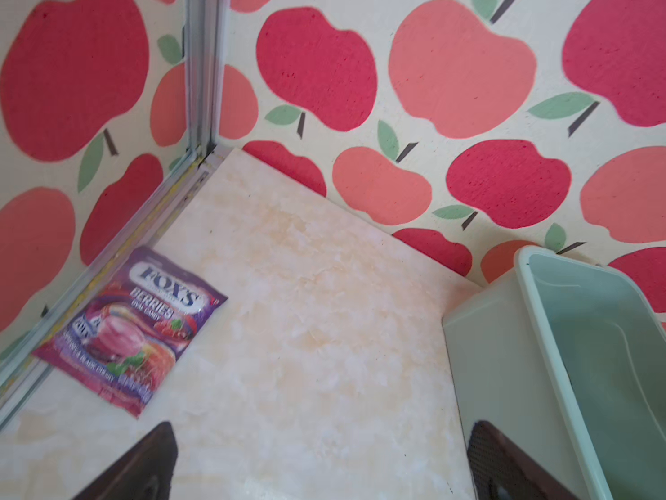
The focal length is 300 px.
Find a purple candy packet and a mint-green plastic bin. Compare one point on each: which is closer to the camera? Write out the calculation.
Purple candy packet: pixel (118, 345), depth ≈ 33.1 cm
Mint-green plastic bin: pixel (587, 400), depth ≈ 50.4 cm
Depths: 33.1 < 50.4
Answer: purple candy packet
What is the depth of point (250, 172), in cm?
55.4
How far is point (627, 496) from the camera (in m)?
0.445
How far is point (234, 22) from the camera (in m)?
0.424
